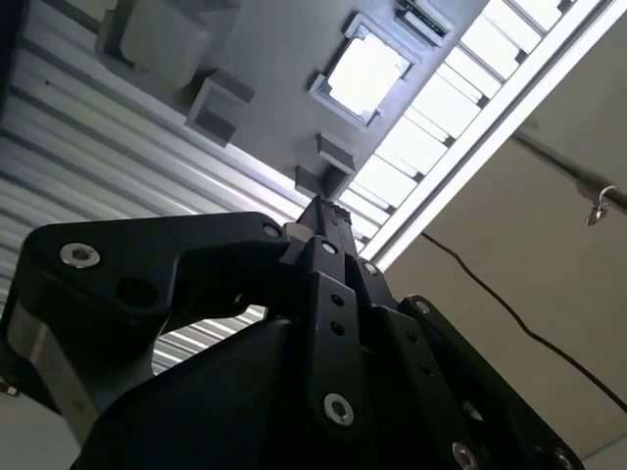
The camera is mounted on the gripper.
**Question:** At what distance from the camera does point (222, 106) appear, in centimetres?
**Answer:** It's roughly 30.5 cm from the lens.

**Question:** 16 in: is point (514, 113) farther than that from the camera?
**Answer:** No.

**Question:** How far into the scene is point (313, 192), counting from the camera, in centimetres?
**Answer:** I'd estimate 30.8 cm.

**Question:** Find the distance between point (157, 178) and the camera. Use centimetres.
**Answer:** 34.3 cm, roughly.

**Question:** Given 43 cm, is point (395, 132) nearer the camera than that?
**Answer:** Yes.

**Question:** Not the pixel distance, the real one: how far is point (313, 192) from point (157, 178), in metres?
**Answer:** I'd say 0.145 m.

